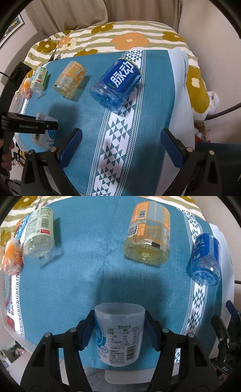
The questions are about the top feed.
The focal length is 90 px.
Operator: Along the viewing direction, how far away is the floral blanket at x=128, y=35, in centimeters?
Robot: Approximately 64.5 cm.
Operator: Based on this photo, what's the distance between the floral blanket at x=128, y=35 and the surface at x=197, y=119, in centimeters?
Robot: It comes to 75.1 cm.
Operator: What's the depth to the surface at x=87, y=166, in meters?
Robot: Approximately 0.141 m.
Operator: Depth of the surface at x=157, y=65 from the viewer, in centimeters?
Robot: 22.6 cm, roughly.
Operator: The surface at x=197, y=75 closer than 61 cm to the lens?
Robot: yes
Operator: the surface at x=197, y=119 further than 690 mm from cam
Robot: no
